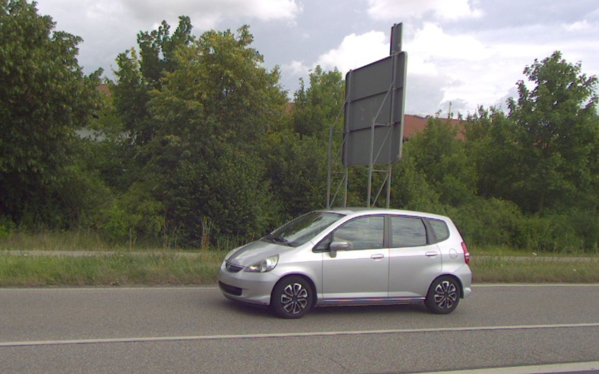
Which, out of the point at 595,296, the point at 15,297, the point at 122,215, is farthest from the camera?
the point at 122,215

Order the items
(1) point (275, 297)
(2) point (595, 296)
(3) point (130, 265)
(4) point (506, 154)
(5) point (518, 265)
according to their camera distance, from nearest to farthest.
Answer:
(1) point (275, 297)
(3) point (130, 265)
(2) point (595, 296)
(5) point (518, 265)
(4) point (506, 154)

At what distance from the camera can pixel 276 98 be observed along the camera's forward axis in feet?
79.3

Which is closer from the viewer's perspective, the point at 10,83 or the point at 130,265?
the point at 130,265

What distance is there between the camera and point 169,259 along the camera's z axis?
10.4m

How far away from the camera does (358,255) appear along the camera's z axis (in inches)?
309

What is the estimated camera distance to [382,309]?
8062mm

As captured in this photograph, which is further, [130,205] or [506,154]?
[506,154]

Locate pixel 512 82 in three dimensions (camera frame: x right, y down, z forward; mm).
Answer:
(9508, -4517, 27054)

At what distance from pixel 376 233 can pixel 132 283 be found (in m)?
4.14

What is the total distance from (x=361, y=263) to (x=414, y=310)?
104cm

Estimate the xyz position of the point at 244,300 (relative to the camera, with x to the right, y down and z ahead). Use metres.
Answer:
(-0.82, 1.61, 8.01)

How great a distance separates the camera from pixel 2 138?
15.7 m

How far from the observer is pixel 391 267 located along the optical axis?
807 cm

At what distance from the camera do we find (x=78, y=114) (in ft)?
55.9

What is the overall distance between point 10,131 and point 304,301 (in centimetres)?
1220

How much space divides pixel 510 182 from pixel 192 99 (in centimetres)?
1825

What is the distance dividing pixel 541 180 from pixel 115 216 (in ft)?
58.8

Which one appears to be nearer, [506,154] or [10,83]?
[10,83]

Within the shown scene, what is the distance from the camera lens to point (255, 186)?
60.7 ft

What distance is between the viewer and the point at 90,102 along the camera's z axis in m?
17.3

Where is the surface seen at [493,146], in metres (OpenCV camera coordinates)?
(8.55, -1.71, 26.52)

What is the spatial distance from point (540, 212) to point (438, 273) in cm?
1745
